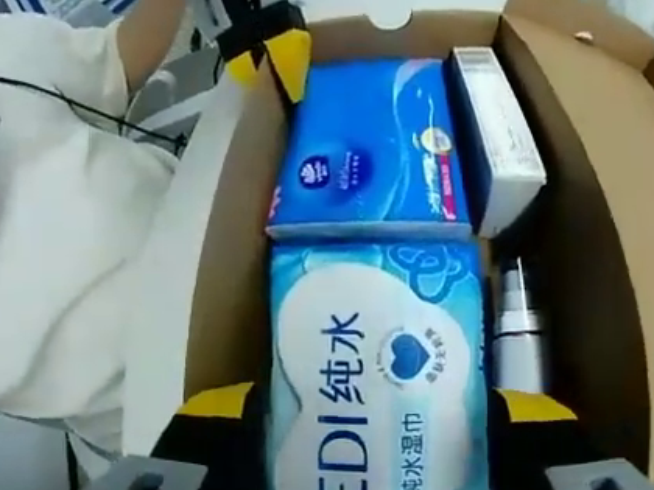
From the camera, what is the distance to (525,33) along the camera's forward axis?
14.1cm

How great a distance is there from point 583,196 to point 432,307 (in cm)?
8.0

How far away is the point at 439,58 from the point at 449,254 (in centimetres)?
14.7

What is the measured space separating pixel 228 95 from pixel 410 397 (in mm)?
333

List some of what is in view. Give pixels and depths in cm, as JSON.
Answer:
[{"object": "small white carton", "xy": [494, 134], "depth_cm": 13.9}, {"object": "small silvery bottle", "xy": [516, 325], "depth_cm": 13.2}, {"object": "open cardboard shoe box", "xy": [618, 178], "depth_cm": 9.4}]

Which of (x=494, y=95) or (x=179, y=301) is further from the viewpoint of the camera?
(x=179, y=301)

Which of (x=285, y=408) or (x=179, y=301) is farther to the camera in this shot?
(x=179, y=301)

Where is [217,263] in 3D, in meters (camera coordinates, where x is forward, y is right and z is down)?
(0.128, -0.045, 0.007)

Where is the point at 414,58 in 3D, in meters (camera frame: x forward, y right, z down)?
(0.192, 0.057, -0.128)

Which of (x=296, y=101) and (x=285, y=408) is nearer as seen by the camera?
(x=285, y=408)

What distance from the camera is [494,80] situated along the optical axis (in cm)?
15.6

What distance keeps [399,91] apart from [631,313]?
164 mm

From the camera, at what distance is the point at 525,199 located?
13.9 cm

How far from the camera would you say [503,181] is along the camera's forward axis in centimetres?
13.0

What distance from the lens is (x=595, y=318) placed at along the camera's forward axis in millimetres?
94

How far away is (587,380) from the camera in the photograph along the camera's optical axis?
0.093 meters

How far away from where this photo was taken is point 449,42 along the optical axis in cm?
17.8

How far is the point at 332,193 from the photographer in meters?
0.150
